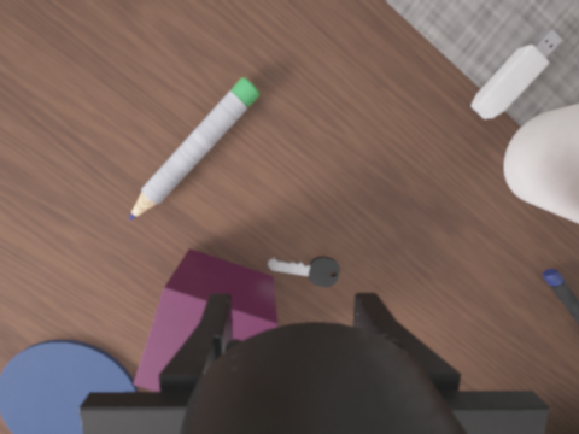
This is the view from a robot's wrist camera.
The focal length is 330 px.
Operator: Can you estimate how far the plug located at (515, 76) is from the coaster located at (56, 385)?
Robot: That's roughly 0.328 m.
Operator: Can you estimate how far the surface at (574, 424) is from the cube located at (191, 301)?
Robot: That's roughly 0.287 m.
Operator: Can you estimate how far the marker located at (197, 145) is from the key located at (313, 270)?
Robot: That's roughly 0.100 m.
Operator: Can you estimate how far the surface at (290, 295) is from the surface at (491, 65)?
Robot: That's roughly 0.172 m.
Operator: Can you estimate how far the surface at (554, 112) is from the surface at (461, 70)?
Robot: That's roughly 0.051 m.
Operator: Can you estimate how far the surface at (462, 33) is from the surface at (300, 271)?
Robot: That's roughly 0.157 m.
